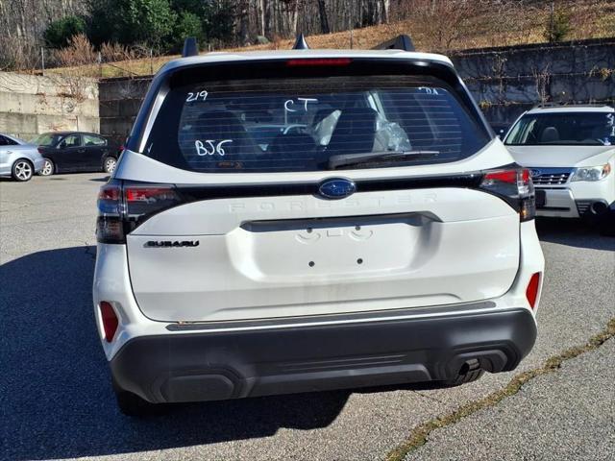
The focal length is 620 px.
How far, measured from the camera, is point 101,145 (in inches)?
850

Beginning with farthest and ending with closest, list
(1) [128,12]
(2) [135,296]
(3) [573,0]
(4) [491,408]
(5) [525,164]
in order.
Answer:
(1) [128,12]
(3) [573,0]
(5) [525,164]
(4) [491,408]
(2) [135,296]

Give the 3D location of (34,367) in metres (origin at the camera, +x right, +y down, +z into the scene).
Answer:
(-1.90, 0.95, 4.30)

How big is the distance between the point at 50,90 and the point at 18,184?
9.92m

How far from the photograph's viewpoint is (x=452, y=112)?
10.3 ft

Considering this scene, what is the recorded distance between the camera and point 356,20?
105ft

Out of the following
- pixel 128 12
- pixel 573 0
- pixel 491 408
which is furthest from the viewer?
pixel 128 12

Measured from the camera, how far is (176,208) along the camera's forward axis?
108 inches

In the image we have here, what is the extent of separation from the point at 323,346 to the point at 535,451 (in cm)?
130

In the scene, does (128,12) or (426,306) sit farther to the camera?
(128,12)

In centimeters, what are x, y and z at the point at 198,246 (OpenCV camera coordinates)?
(-48, 7, 274)

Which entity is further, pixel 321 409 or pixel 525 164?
pixel 525 164

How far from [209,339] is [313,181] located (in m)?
0.84

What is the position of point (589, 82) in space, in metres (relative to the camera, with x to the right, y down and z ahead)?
(7.46, -3.93, 16.38)

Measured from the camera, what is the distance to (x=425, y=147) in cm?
302

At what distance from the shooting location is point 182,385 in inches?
108

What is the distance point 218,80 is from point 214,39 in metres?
32.9

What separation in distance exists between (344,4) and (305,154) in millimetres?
31548

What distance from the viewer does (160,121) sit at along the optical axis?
9.59 ft

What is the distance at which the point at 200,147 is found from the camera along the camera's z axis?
287 cm

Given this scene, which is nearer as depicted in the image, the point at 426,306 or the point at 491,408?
the point at 426,306

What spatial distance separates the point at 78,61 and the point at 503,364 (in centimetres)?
3026

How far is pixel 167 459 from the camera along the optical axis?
314cm
